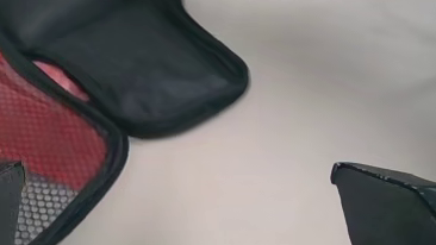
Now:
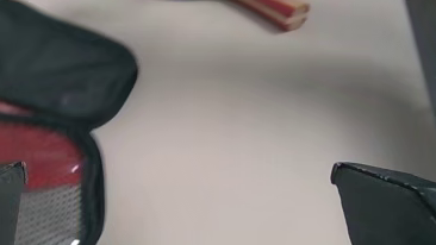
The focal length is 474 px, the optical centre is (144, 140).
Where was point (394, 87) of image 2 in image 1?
out of view
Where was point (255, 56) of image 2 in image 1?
[329, 3]
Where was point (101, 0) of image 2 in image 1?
out of view
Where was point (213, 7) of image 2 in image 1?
out of view
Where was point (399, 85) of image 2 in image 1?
out of view
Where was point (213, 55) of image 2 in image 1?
out of view
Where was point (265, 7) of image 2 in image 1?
out of view
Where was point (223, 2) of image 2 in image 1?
out of view
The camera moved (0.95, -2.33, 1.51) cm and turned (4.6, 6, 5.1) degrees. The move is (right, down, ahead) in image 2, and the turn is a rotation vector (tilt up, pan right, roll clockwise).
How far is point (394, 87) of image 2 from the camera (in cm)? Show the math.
Match in image 1: out of view, so can't triangulate
Depth by eye: about 37.1 cm
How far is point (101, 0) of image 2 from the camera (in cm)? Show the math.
Match in image 1: out of view, so can't triangulate
Depth by eye: about 45.6 cm
